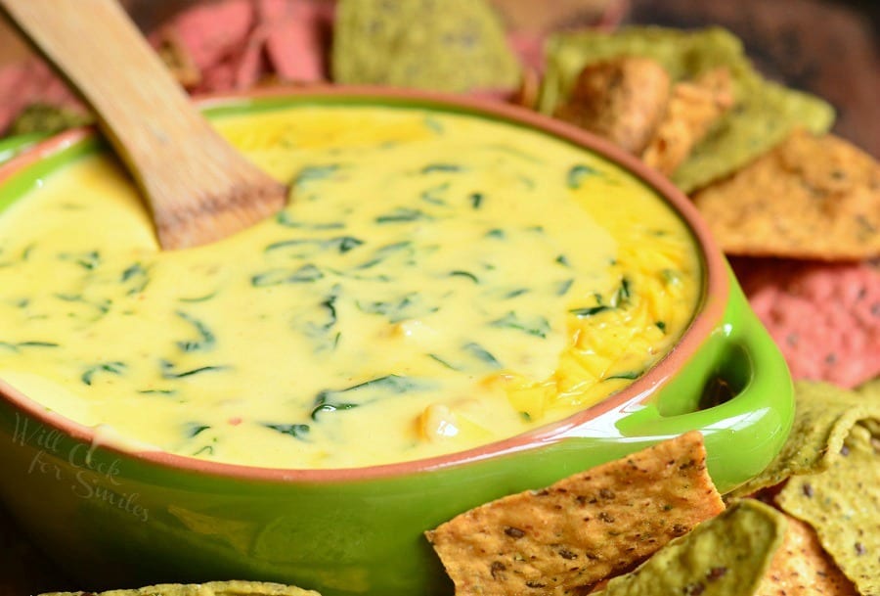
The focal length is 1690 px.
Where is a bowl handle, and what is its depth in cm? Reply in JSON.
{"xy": [731, 416], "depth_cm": 29.8}
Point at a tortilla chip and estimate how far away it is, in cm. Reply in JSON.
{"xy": [581, 525], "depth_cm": 29.0}
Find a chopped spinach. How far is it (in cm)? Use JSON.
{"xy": [361, 393], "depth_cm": 30.2}
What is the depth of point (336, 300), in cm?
32.7
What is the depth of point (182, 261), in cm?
34.8
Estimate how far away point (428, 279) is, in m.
0.34
